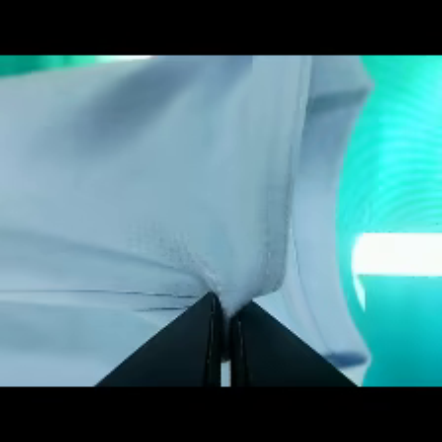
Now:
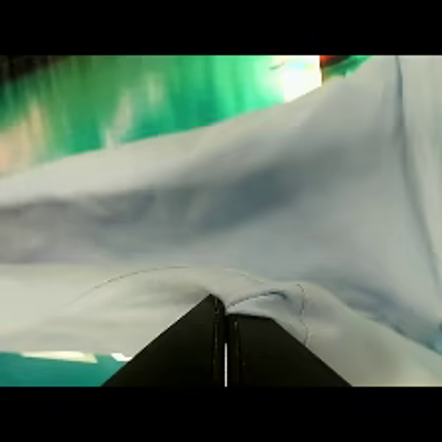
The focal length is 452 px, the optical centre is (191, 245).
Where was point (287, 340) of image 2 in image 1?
on the gripper
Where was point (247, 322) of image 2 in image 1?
on the gripper
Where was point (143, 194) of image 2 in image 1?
out of view
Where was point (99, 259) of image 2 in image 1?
out of view
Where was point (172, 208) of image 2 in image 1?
out of view
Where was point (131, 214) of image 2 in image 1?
out of view
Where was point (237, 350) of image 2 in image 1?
on the gripper
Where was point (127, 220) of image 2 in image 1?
out of view
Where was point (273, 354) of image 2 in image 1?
on the gripper
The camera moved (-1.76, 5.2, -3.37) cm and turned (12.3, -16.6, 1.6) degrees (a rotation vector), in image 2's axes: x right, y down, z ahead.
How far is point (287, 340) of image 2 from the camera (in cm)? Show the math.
Match in image 1: it moves with the camera, so can't triangulate
Estimated depth ≈ 12.8 cm
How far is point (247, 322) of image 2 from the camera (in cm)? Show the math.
Match in image 1: it moves with the camera, so can't triangulate
Estimated depth ≈ 14.2 cm
